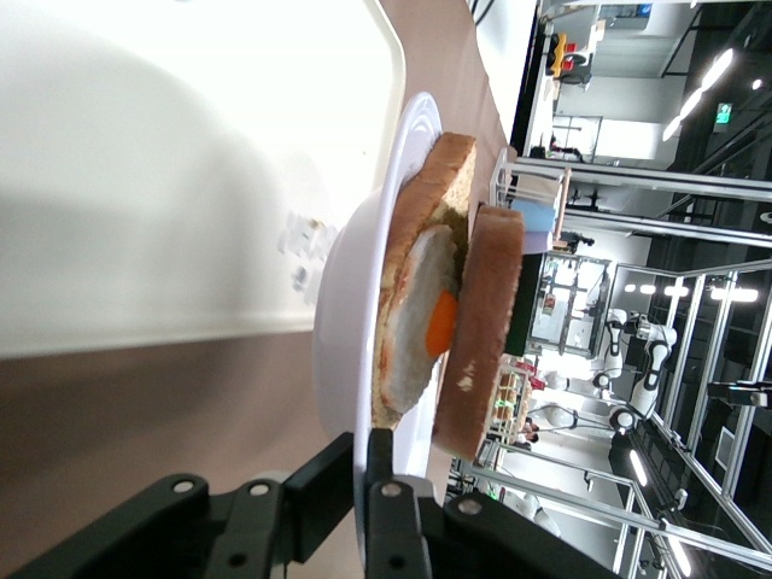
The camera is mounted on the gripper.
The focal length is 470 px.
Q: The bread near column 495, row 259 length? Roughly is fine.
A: Approx. 9 cm.
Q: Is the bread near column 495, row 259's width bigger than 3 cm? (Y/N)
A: N.
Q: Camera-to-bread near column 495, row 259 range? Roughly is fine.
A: Approx. 16 cm.
